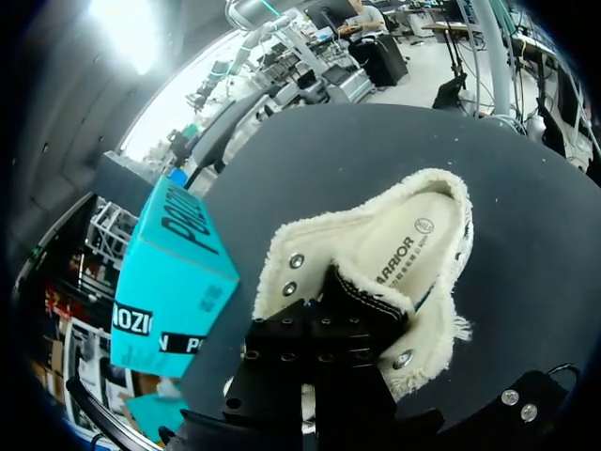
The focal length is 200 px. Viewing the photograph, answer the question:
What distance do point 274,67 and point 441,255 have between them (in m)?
3.992

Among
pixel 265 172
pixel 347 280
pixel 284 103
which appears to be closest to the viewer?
pixel 347 280

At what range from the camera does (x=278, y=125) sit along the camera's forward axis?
47.7 centimetres

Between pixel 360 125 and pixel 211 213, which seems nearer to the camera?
pixel 360 125

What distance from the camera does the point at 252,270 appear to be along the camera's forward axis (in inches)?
10.41

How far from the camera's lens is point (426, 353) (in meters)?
0.071

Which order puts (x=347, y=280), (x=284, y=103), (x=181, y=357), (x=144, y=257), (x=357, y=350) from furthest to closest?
(x=284, y=103), (x=181, y=357), (x=144, y=257), (x=347, y=280), (x=357, y=350)

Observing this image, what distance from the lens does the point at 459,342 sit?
0.097 m

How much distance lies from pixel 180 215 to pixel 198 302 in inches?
6.27

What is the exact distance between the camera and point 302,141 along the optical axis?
1.147 feet

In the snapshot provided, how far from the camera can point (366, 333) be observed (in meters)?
0.076

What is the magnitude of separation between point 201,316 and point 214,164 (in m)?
1.059

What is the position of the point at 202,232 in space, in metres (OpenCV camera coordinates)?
(-0.179, 0.003, 0.309)

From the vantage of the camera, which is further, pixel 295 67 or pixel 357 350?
pixel 295 67

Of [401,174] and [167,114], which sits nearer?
[401,174]

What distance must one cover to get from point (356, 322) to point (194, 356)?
333 millimetres

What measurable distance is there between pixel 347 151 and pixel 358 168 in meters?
0.044

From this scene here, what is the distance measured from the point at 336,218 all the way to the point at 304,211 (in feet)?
0.478

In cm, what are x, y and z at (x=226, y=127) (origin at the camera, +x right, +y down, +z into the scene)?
(-49.1, -63.8, 103.3)

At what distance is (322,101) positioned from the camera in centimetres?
185.0

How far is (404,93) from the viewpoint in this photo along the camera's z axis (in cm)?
136.9

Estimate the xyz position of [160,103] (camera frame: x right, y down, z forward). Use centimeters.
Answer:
(-358.1, -310.8, 308.4)

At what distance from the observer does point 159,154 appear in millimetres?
3766
